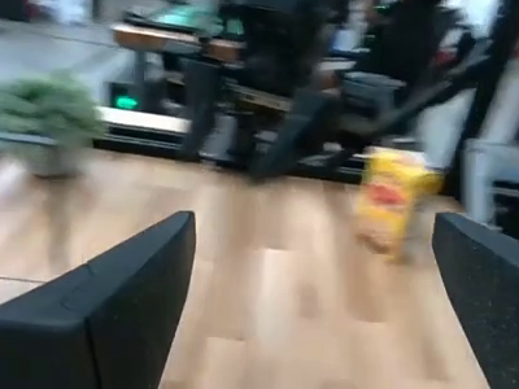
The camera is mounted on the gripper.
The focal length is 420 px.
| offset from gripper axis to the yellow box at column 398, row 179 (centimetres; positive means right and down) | (+13.1, +14.2) |
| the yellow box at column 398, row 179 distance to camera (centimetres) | 51.2 |
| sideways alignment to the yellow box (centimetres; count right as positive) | +13.1 |
